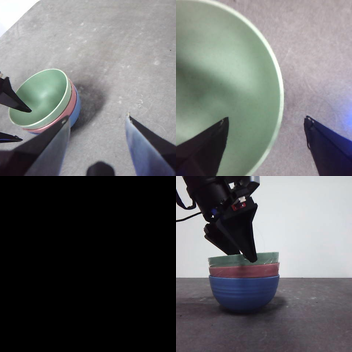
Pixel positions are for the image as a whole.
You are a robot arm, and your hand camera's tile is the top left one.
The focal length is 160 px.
Taken left-right from the claw, the green bowl at pixel (44, 93) is located 143 mm left.
Depth-wise, along the approach, the green bowl at pixel (44, 93) lies in front of the fingers by 292 mm.
